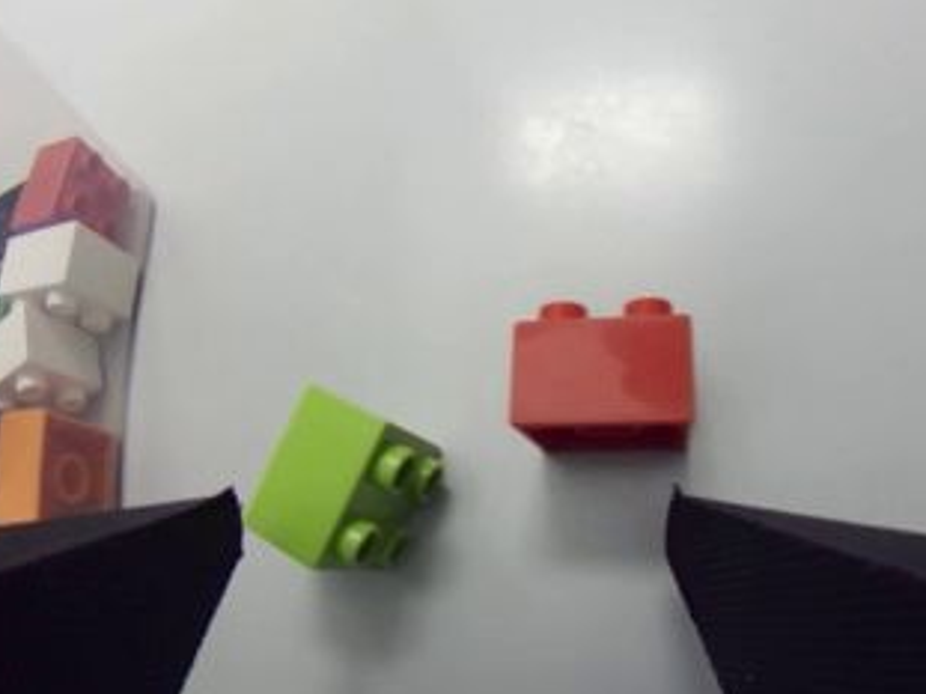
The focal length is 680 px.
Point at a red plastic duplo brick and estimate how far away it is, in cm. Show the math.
Location: (599, 379)
Edges: (510, 375), (692, 375)
Size in pixels = 692 - 510 = 182 px
Actual size ≈ 3.2 cm
Distance = focal length · actual size / size in pixels = 680 · 3.2 / 182 = 12.0 cm
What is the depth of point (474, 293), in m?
0.160
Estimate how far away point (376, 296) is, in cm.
16.8
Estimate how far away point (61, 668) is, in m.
0.054
